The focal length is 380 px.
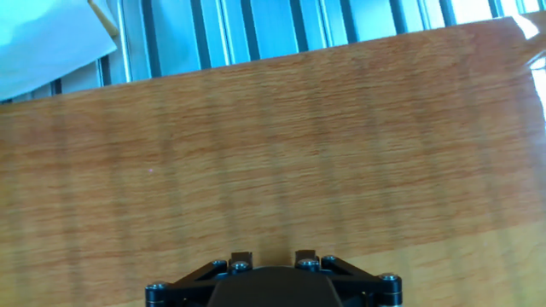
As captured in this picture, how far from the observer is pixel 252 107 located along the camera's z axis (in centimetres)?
30.4

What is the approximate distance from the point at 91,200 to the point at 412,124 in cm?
25.5

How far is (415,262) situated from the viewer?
0.290 meters

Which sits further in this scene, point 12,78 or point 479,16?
point 479,16

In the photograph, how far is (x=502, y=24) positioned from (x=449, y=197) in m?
0.148

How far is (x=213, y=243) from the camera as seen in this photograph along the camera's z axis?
0.292 m

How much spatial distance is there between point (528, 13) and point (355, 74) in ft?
0.500

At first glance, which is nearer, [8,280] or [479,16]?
[8,280]

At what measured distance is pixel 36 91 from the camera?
1.015ft

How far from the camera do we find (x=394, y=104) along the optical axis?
0.305 m

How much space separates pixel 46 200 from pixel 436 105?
12.25 inches

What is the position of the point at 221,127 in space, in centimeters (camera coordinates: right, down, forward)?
(-4.3, -2.5, 30.2)

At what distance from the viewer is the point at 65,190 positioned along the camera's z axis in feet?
0.974

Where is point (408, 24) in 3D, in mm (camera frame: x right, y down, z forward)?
(107, -109, 315)

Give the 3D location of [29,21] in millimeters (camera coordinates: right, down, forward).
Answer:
(-162, -90, 252)

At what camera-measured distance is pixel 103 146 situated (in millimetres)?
301

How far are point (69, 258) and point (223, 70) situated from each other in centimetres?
18.6

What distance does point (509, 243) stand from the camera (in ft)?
0.957

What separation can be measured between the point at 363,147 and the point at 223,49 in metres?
0.137

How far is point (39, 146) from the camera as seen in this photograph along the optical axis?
0.301 meters
